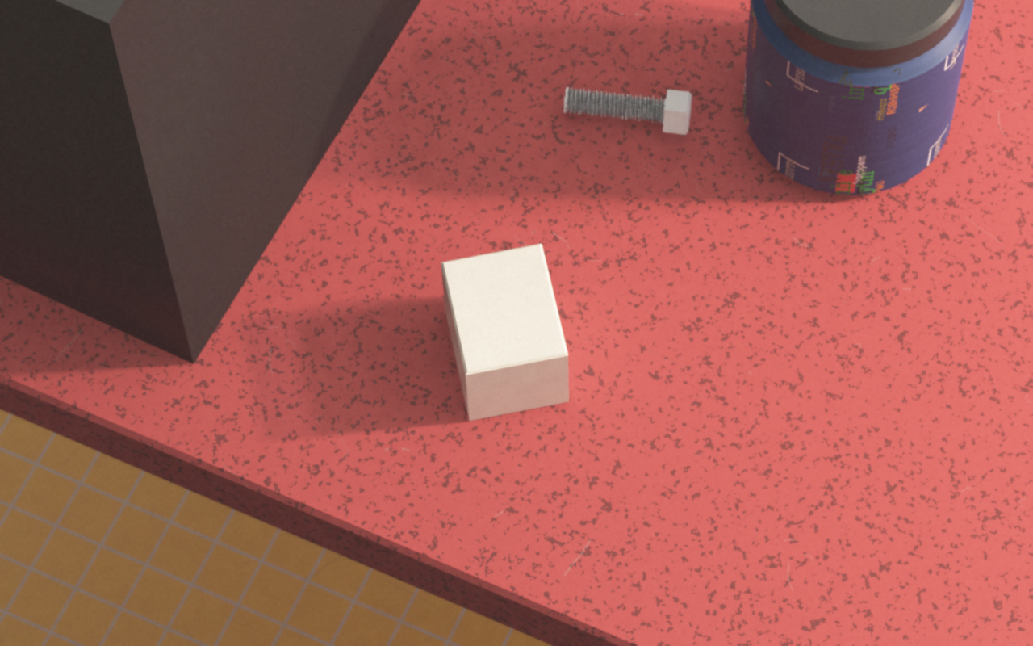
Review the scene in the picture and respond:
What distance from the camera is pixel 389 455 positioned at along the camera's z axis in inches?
43.33

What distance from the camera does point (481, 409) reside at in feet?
3.608

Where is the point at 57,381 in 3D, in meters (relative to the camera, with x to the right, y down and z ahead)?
(-0.164, 0.021, 1.118)

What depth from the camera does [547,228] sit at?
3.749ft

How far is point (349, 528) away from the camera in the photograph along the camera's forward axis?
3.574 ft

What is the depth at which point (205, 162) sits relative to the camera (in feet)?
3.437

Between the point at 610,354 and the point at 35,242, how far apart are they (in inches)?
8.17

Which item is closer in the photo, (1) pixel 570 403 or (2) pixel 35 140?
(2) pixel 35 140

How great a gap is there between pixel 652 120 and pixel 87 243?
0.219 metres

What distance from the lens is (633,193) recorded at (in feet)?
3.769

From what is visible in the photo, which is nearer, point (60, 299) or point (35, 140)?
point (35, 140)

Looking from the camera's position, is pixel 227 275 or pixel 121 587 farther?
pixel 121 587

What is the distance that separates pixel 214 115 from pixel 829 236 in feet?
0.787

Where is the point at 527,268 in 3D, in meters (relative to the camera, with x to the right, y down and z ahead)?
(0.004, -0.019, 1.092)

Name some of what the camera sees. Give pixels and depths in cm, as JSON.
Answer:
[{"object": "bolt", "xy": [631, 107], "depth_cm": 115.4}]

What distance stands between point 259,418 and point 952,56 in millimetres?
275

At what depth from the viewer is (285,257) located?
1140 millimetres

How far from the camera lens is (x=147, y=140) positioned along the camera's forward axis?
0.991 m
